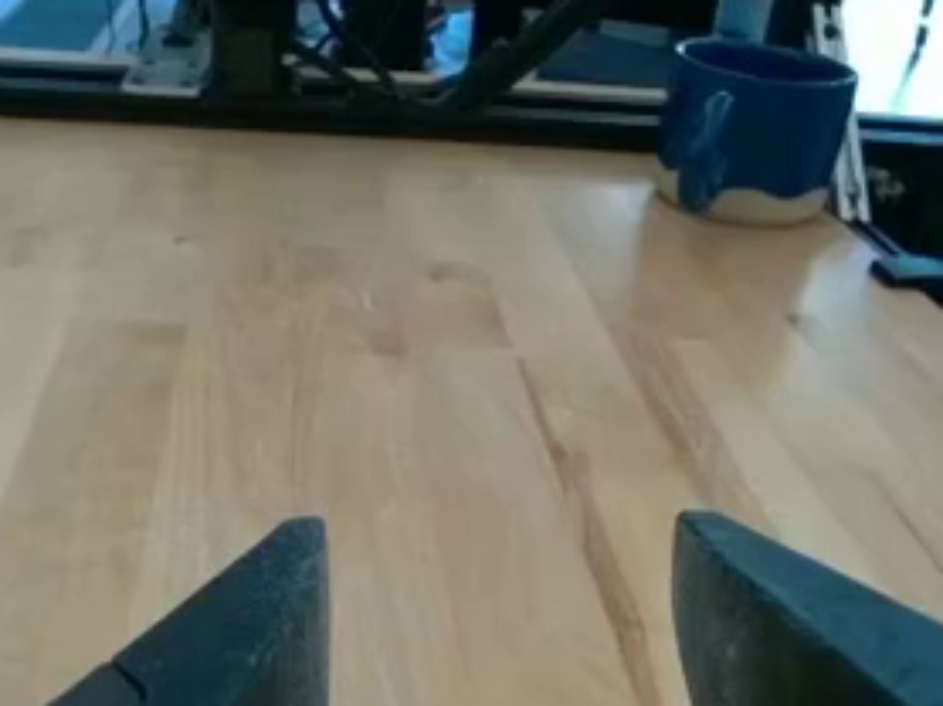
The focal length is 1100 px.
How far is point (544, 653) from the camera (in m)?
0.305
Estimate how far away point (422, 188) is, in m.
0.648
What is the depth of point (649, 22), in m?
1.104
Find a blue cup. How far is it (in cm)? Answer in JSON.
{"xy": [758, 113], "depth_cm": 59.8}
